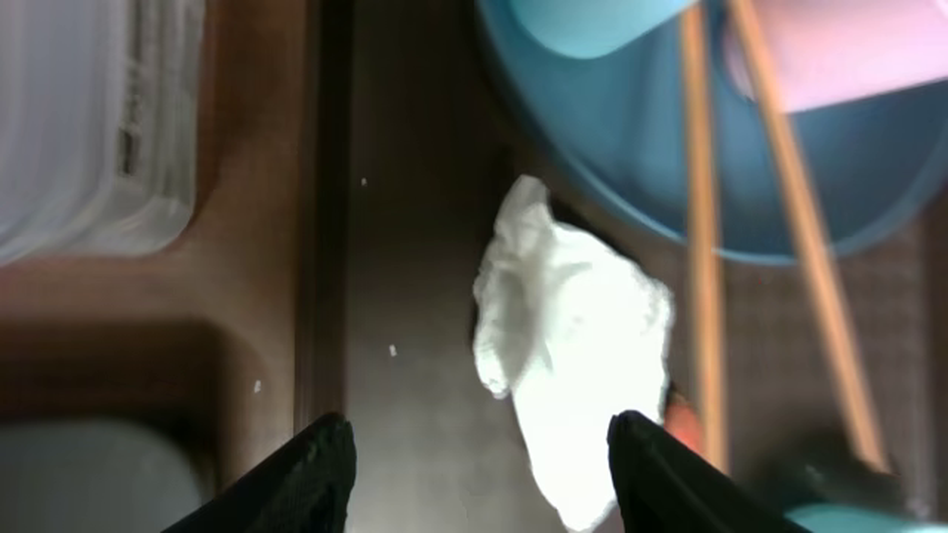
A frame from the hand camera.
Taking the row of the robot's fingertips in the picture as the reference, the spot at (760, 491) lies below it.
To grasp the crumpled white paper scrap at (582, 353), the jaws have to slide right.
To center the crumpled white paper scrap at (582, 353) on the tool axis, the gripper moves 35 mm to the right and 23 mm down.
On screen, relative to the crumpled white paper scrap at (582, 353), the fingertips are lower.
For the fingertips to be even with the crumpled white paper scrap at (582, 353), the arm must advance 60 mm.
